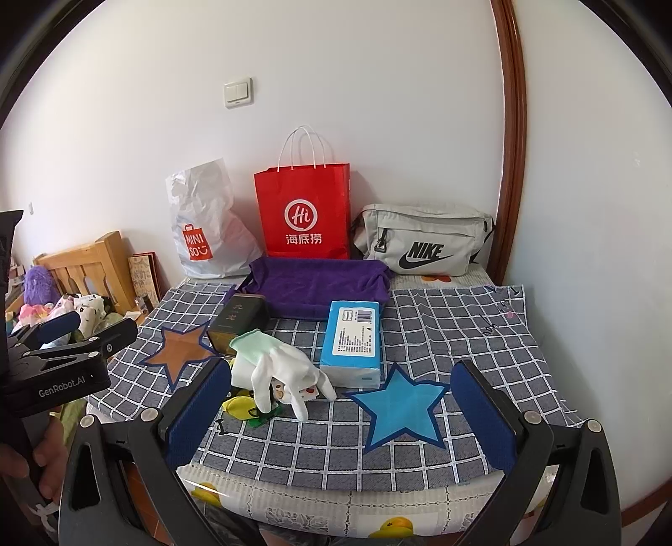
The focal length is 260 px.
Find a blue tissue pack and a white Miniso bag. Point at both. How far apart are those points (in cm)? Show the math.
Blue tissue pack: at (351, 349), depth ≈ 38.7 cm
White Miniso bag: at (213, 243), depth ≈ 59.9 cm
Gap across the image ≈ 39.9 cm
Depth gap = 59.9 - 38.7 = 21.2 cm
Total distance = √(gap across the image² + depth gap²) = √(39.9² + 21.2²) = 45.2 cm
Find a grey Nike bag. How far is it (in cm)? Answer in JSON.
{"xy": [416, 240], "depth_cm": 63.2}
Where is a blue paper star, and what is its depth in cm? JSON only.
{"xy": [402, 404], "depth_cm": 35.5}
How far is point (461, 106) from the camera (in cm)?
55.7
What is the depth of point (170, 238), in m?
0.820
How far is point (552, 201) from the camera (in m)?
0.470
